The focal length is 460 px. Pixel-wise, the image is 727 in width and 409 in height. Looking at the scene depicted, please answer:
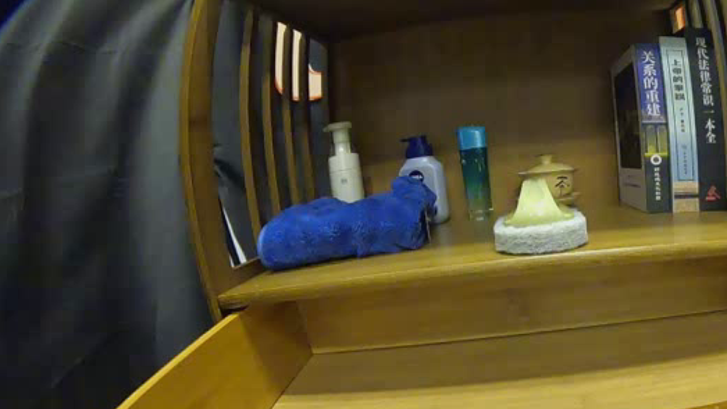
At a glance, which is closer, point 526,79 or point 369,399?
point 369,399

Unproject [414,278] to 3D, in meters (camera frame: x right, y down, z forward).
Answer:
(0.040, 0.066, 0.350)

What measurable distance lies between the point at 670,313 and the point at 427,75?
0.535 metres

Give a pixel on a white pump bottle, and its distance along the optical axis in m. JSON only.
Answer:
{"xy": [344, 164], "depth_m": 0.666}

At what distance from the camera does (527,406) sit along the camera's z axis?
0.297m

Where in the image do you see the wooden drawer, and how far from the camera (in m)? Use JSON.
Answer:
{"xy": [553, 383], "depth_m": 0.323}

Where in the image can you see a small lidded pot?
[549, 173]

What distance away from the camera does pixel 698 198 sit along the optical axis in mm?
430

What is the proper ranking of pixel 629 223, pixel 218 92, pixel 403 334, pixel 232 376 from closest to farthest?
pixel 232 376 → pixel 629 223 → pixel 403 334 → pixel 218 92

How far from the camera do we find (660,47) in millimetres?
435

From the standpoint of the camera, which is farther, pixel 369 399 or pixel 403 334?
pixel 403 334

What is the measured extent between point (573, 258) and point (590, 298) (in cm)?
14.5

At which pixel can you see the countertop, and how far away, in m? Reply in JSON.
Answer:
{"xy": [637, 248], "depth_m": 0.295}

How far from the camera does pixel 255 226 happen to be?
1.687 ft

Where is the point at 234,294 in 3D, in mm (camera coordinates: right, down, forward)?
(-127, 85, 417)

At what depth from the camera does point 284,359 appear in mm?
458

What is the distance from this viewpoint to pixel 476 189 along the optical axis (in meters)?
0.623

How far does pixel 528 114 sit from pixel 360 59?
0.974 feet

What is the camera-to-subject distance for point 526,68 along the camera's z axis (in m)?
0.655

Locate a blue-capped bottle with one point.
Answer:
[424,173]

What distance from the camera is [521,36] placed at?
0.653 meters

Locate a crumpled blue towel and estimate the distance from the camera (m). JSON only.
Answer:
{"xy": [348, 227], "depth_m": 0.443}

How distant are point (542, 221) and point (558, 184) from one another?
0.272 metres
